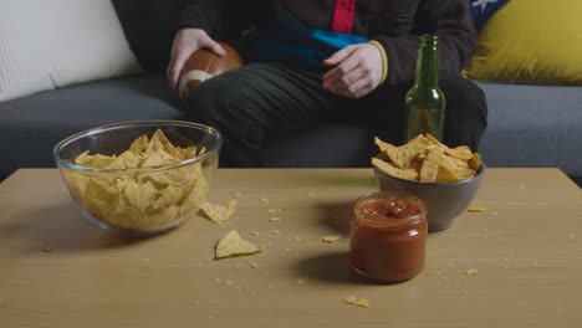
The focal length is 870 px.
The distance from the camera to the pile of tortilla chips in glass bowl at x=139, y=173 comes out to 1.07 m.
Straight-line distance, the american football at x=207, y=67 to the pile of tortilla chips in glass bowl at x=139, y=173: 0.68 m.
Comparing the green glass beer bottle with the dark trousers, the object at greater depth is the dark trousers.
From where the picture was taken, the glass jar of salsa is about 1.00 m away.
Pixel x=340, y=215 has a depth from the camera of 1.19 m.
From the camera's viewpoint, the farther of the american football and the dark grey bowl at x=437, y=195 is the american football.
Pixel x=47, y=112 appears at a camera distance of 1.72 m.
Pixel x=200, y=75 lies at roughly 1.70 m from the camera.
